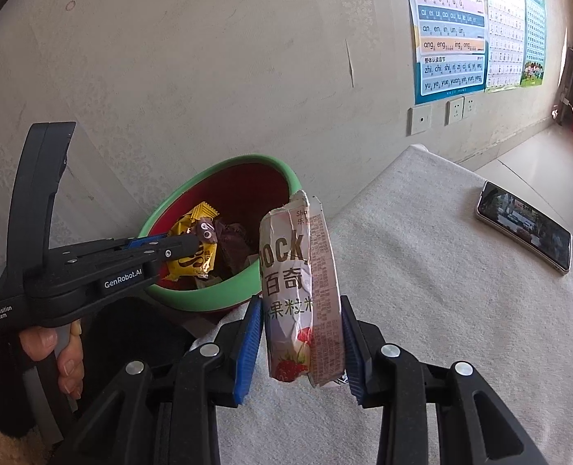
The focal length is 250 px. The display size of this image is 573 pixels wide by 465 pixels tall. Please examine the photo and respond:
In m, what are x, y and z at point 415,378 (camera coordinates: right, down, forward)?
(0.037, 0.043, 0.057)

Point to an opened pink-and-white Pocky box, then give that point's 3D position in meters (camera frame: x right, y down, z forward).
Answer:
[298, 290], at (0.005, 0.025, 0.107)

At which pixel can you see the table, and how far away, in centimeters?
(441,294), 20.6 centimeters

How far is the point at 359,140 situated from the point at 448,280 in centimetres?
46.1

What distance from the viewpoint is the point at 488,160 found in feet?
2.807

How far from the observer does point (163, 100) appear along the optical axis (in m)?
0.357

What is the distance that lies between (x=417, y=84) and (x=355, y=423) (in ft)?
2.321

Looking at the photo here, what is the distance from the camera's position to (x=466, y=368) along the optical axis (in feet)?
0.184

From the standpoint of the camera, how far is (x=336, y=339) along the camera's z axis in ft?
0.312

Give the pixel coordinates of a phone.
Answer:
[525, 226]

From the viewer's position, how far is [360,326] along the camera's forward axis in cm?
9.0

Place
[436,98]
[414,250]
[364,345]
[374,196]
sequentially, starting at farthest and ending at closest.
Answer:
1. [436,98]
2. [374,196]
3. [414,250]
4. [364,345]

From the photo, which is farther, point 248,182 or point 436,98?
point 436,98

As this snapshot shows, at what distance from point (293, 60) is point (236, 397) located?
19.62 inches

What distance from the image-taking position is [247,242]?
0.467 metres

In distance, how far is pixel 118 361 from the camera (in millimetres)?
175

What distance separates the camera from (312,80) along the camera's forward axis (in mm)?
433

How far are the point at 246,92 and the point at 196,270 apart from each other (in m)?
0.357

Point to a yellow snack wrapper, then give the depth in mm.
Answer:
[205,261], 204 mm

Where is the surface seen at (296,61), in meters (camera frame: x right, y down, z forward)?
(0.015, -0.323, 0.395)

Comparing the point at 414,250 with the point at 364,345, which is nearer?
the point at 364,345
